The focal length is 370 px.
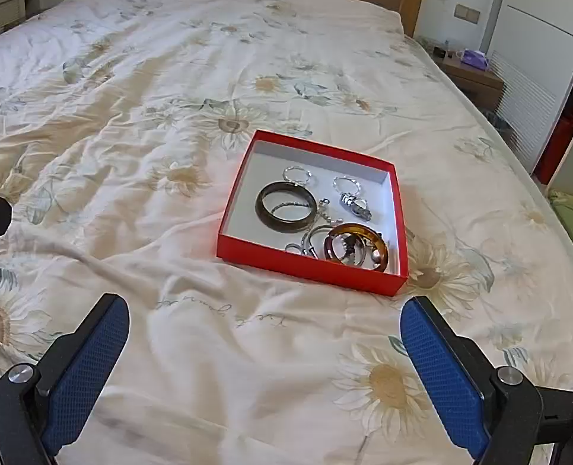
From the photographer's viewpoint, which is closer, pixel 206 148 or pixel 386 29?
pixel 206 148

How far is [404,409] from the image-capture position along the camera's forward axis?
0.870 ft

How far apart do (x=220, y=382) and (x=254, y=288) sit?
0.109m

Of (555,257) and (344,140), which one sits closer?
(555,257)

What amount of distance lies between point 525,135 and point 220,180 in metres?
1.653

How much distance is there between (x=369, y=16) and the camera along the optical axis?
1.355 m

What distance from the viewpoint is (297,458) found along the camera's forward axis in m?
0.233

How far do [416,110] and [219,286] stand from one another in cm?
61.5

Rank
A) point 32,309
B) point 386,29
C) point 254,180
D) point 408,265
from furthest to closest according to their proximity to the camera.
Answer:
1. point 386,29
2. point 254,180
3. point 408,265
4. point 32,309

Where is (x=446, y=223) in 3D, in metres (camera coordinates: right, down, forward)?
(0.224, -0.010, 0.476)

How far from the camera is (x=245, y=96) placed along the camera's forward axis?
0.662 meters

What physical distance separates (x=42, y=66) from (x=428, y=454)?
1042mm

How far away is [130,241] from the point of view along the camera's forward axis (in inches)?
15.12

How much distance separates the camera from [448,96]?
86.9 cm

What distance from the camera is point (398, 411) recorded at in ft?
0.863

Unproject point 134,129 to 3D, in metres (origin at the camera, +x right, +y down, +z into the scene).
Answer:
(-0.246, -0.165, 0.542)

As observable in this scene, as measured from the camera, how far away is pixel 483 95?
5.398 ft

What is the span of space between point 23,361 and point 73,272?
115 millimetres

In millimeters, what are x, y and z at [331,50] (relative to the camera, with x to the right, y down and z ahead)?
(146, -555, 1017)

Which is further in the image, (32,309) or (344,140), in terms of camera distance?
(344,140)

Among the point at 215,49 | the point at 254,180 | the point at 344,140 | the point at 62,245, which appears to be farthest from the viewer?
the point at 215,49

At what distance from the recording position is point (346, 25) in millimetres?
1280

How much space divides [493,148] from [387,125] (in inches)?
9.63
